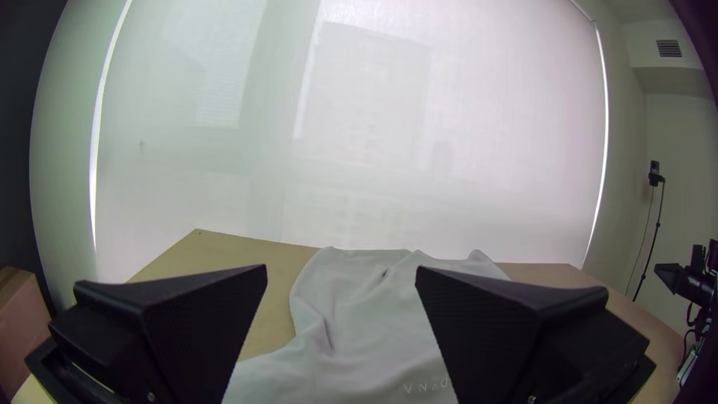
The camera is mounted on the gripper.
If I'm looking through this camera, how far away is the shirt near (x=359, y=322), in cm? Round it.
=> 32 centimetres
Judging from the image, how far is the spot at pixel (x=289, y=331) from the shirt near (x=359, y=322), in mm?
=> 94 millimetres
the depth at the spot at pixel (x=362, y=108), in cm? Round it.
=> 55 centimetres
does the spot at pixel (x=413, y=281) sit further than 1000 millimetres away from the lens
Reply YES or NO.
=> NO
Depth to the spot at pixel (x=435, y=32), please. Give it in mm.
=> 525 millimetres
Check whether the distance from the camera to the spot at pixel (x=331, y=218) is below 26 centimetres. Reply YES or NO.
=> NO
